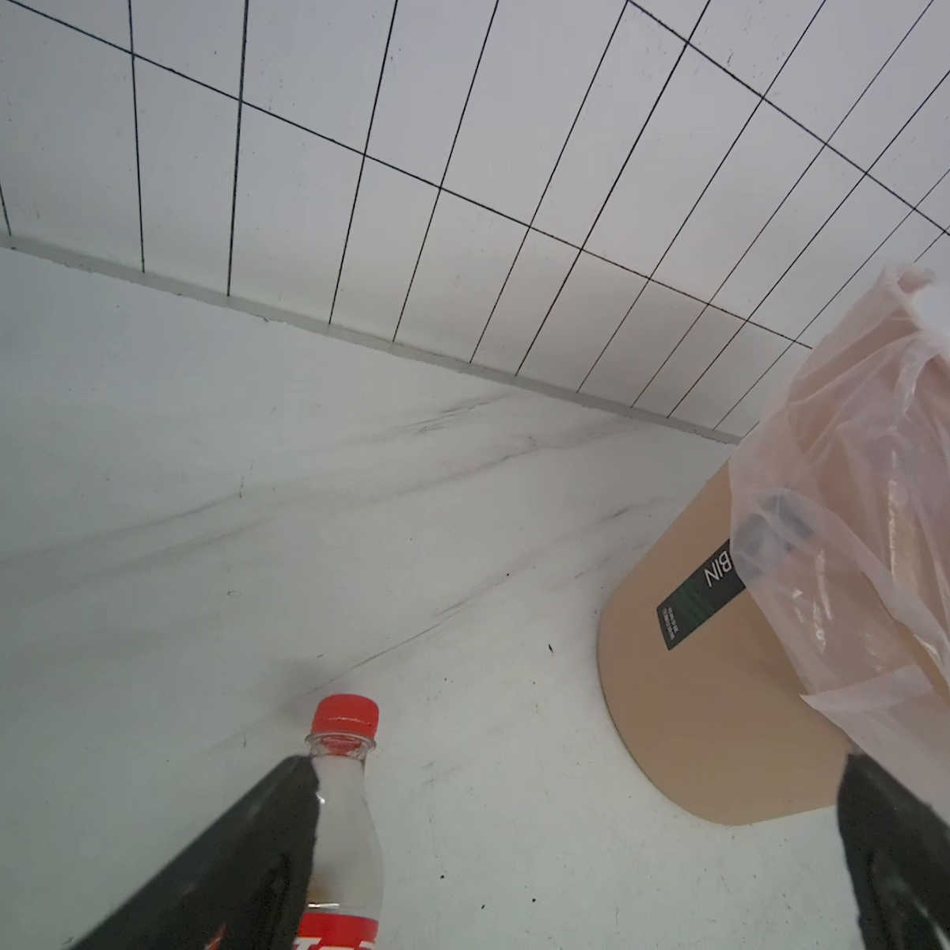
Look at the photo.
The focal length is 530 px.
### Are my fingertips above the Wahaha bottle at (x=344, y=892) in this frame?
Yes.

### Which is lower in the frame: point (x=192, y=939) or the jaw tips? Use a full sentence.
In the frame, point (x=192, y=939) appears lower than the jaw tips.

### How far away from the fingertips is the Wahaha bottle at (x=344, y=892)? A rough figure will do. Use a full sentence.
Distance from the claw tips to the Wahaha bottle at (x=344, y=892) is estimated at 18 centimeters.

